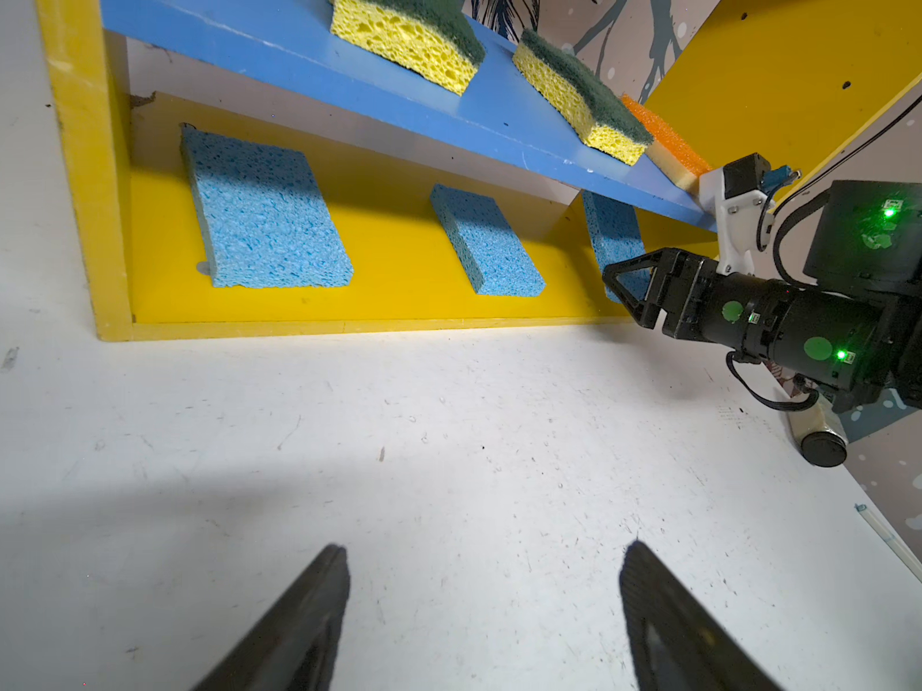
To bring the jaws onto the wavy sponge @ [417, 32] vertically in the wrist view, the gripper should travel 12.1 cm up.
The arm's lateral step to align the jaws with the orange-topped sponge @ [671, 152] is 17.3 cm right.
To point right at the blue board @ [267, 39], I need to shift 6.7 cm left and 11.2 cm up.
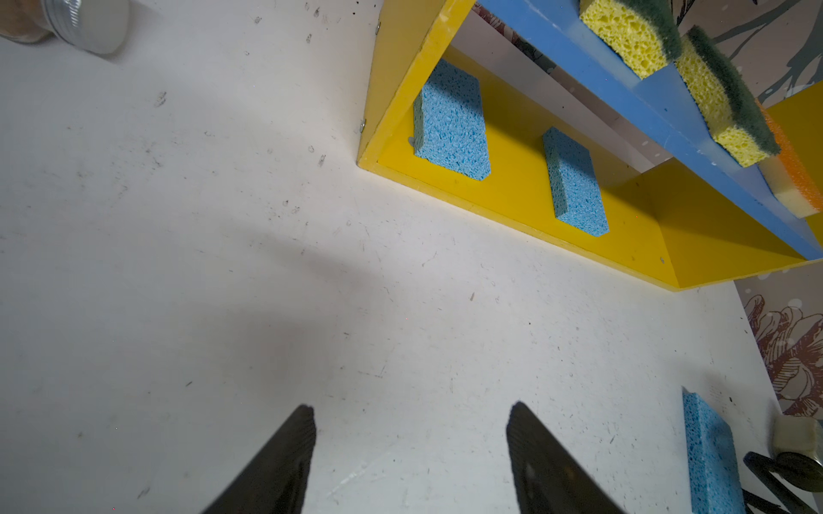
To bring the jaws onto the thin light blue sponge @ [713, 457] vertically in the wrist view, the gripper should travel 24.6 cm down.
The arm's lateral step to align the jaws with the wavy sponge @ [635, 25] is 12.7 cm right.
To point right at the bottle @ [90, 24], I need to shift 16.1 cm left and 11.8 cm up.
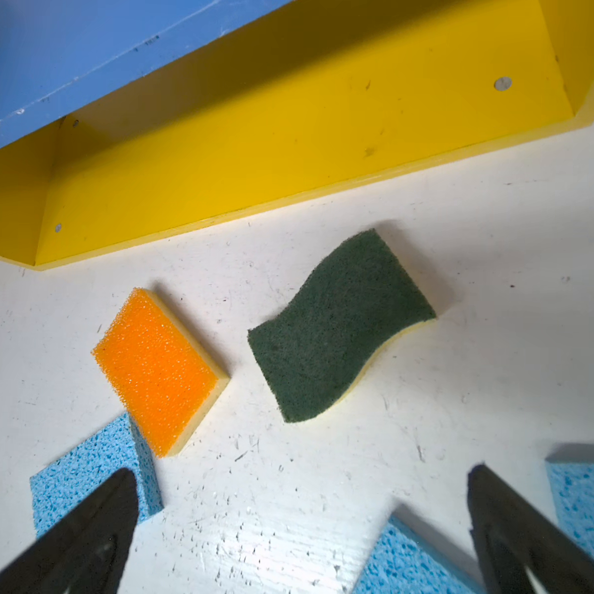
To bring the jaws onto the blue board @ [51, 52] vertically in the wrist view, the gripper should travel 11.4 cm up.
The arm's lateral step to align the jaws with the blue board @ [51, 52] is 12.8 cm left.
